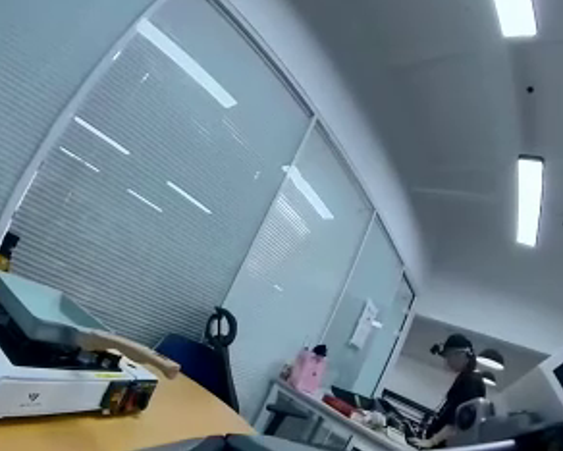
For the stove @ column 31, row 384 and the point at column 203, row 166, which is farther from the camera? The point at column 203, row 166.
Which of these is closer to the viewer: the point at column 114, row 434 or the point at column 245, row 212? The point at column 114, row 434.
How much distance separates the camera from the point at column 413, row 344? 382 centimeters.
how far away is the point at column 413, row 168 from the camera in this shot 315 centimeters.
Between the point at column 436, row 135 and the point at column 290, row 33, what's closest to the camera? The point at column 290, row 33.
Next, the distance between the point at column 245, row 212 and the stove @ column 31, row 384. 137 centimeters.
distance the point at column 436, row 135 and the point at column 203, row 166 248 centimeters.
